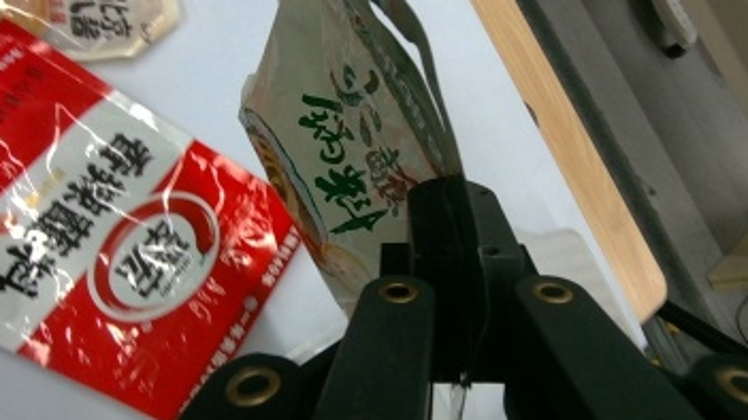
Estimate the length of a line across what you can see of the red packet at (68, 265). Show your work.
True size ~ 15.6 cm
Endpoints: (15, 350), (161, 117)
Size in pixels = sqrt((161 - 15)**2 + (350 - 117)**2) = 275 px
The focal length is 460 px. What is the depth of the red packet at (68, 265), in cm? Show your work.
Depth = focal length * true size / size in pixels = 460 * 15.6 / 275 = 26.1 cm
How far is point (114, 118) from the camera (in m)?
0.295
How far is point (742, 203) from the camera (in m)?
1.643
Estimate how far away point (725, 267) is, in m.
1.437
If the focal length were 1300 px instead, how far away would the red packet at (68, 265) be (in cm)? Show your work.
Depth = focal length * true size / size in pixels = 1300 * 15.6 / 275 = 73.7 cm
